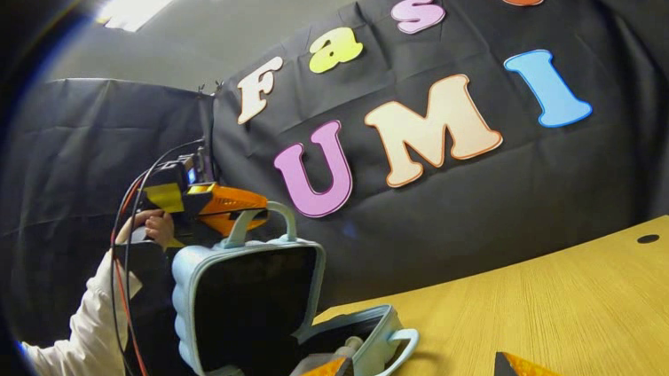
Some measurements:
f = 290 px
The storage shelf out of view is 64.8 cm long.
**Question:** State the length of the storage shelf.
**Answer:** The storage shelf is 64.8 cm long.

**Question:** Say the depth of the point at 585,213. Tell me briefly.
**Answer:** It's roughly 20.8 in from the lens.

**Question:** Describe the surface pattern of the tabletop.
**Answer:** The tabletop has a fine, light wood-grain pattern.

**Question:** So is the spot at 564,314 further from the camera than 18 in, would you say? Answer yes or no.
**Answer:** no

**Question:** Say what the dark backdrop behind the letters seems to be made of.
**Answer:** It seems to be made of black fabric or a similar soft sheet material.

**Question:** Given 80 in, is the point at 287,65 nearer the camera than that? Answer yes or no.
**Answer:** yes

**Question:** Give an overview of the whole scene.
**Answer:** An open light blue case with handles sits on a table in front of a black backdrop decorated with colourful letters. On the left, a hand in a pale sleeve holds a device with orange and yellow parts and trailing cables near the case.

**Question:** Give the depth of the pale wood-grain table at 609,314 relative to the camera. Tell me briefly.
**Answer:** The depth is 7.7 in.

